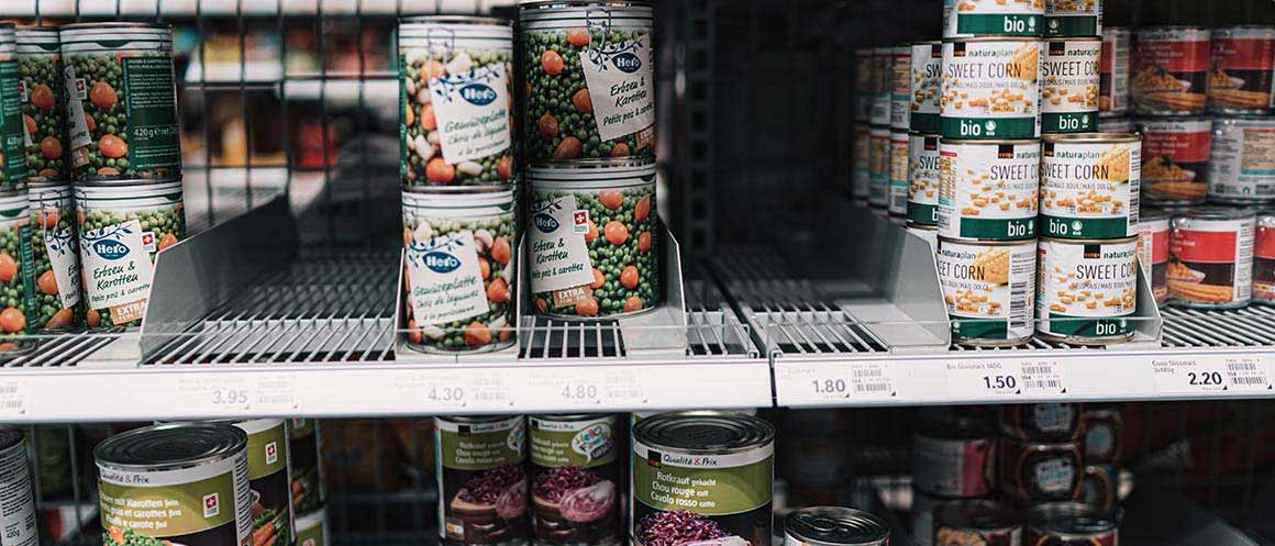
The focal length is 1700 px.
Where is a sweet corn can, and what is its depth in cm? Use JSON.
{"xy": [1086, 290], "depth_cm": 113.7}
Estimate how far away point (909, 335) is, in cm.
114.5
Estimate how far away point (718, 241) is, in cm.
157.1
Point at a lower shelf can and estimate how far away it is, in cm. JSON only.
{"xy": [461, 269], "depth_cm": 108.4}
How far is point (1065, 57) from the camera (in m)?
1.152
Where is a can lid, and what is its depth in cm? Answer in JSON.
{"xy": [172, 445], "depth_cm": 120.9}
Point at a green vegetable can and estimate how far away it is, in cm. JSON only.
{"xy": [456, 101], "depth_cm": 106.2}
